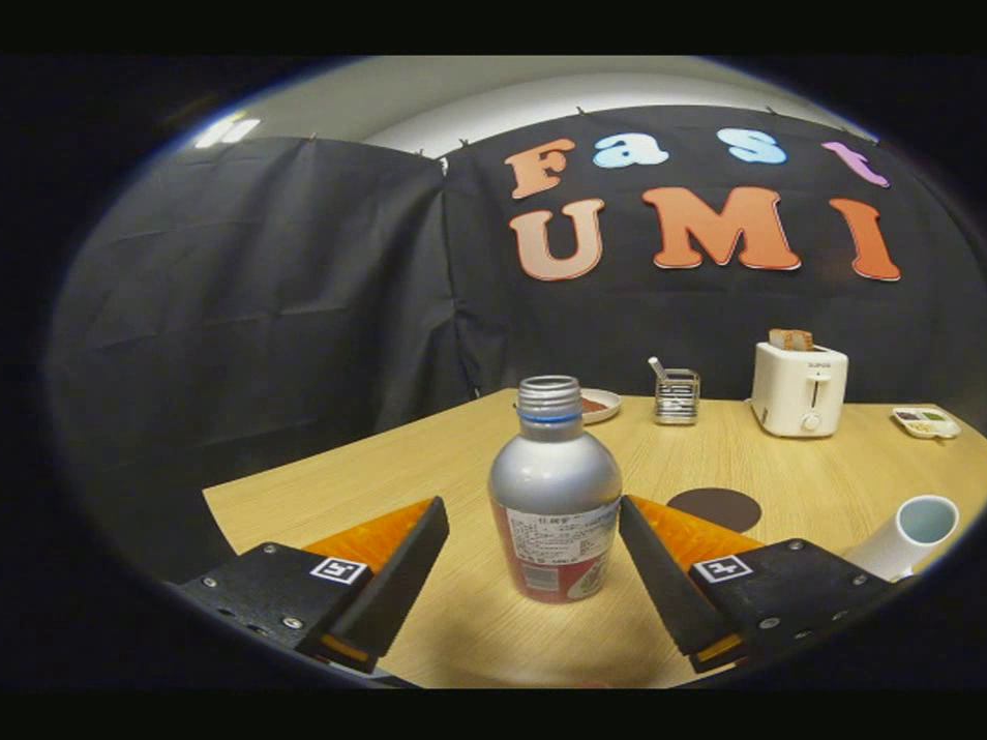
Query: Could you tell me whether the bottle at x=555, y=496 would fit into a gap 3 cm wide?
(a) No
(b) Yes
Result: (a) No
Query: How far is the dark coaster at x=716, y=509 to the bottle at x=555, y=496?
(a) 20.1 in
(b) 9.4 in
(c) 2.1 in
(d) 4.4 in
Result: (b) 9.4 in
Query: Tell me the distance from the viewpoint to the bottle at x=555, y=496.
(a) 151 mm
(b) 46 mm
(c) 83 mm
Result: (a) 151 mm
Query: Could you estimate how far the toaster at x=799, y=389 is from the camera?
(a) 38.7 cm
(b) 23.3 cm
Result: (a) 38.7 cm
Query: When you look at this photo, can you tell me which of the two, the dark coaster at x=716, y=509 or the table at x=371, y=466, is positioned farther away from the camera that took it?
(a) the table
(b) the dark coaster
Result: (a) the table
